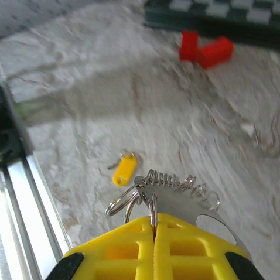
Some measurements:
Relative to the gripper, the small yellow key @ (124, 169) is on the left.
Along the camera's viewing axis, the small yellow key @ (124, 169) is 319 mm out.
